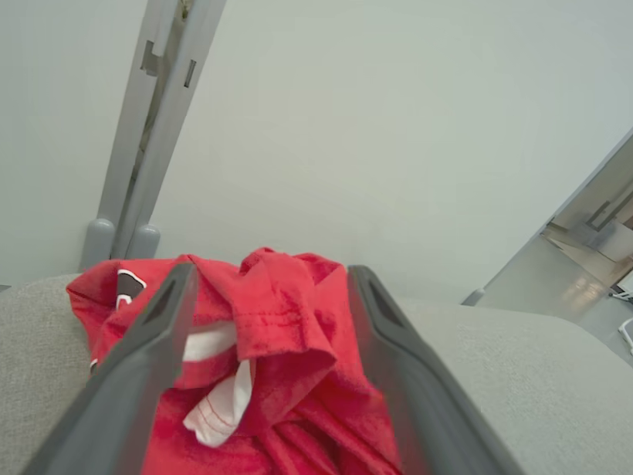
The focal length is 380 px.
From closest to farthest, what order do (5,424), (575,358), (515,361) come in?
(5,424)
(515,361)
(575,358)

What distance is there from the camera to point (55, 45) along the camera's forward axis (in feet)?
1.407

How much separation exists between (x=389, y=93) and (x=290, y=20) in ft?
0.655

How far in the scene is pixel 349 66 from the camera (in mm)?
591

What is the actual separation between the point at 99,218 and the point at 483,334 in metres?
0.612

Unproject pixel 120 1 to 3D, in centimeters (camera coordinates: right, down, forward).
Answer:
(-23.0, -28.1, 43.7)

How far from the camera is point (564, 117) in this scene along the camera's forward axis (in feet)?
2.668

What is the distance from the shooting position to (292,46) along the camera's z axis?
0.545 m

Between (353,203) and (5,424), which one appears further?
(353,203)

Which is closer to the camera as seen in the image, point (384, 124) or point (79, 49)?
point (79, 49)

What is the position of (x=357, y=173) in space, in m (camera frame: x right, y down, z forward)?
(0.073, -0.116, 0.721)

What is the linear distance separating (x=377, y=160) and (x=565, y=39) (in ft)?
1.157

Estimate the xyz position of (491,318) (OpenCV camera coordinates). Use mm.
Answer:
(279, 132, 636)

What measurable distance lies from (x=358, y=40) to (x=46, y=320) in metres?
0.534

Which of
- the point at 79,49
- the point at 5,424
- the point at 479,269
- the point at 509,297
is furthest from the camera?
the point at 509,297

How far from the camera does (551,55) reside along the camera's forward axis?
0.709 metres

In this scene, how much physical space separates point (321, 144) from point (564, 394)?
503 millimetres

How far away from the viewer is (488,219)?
938mm

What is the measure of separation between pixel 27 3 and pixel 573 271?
3902mm

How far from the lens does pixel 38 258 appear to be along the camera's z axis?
0.557m

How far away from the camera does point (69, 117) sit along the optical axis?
47.5 centimetres

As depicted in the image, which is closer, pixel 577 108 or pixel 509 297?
pixel 577 108

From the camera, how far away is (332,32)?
0.553m
